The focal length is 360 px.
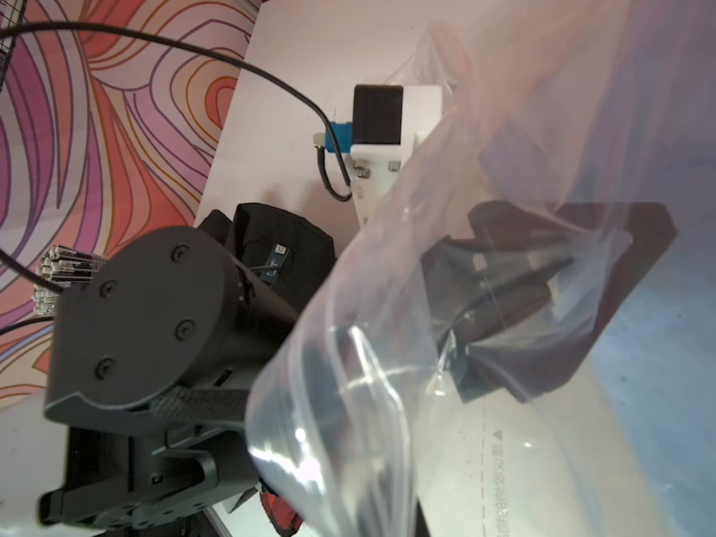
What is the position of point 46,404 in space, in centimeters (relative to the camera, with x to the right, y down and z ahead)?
(-10.0, 4.2, 12.7)

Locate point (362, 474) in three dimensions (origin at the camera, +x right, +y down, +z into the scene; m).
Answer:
(0.001, 0.045, 0.083)

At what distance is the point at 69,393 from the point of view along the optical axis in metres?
0.12

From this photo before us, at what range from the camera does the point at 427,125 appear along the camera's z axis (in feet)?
0.62

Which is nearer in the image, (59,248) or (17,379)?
(59,248)

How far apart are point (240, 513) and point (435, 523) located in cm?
27.8

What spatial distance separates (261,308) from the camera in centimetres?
14.5

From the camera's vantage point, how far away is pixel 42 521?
0.16 meters

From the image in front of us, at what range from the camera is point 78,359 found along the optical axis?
12.9 centimetres

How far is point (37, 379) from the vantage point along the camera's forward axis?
0.64 meters

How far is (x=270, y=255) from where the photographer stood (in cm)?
39.9

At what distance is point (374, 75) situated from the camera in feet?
1.46

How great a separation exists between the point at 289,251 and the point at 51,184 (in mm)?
466

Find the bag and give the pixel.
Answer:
[510,465]

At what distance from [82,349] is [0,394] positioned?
0.68 m

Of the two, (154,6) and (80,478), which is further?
(154,6)

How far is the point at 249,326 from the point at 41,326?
0.68 metres

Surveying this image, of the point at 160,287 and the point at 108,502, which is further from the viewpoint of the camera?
the point at 108,502
